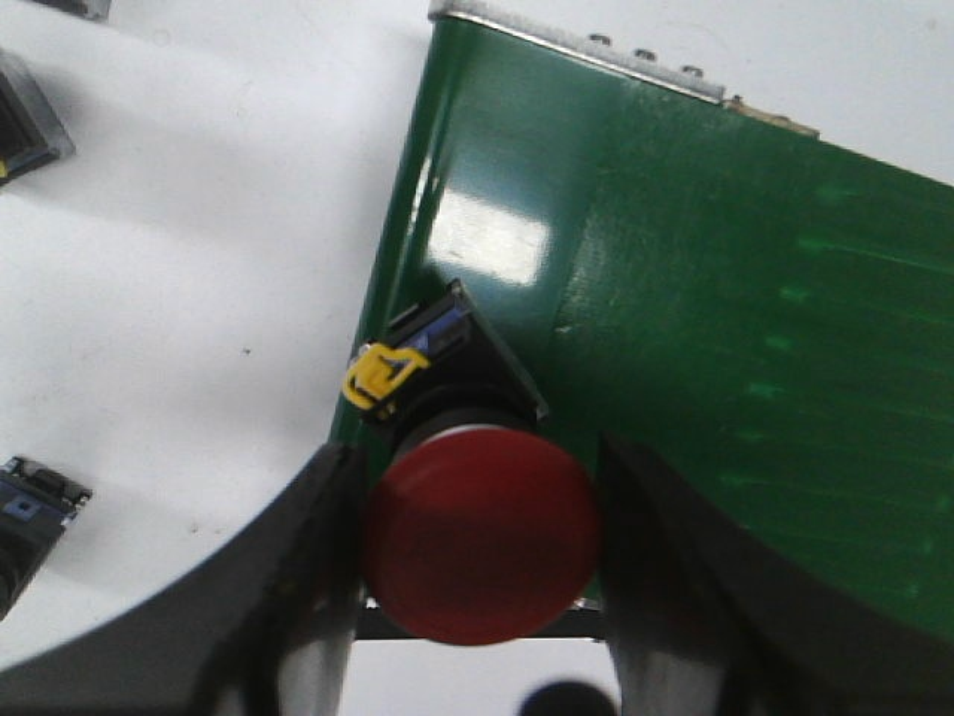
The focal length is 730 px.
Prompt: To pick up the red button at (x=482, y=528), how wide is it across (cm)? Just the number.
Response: 3.8

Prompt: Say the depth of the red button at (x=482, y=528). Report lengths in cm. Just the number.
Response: 11.4

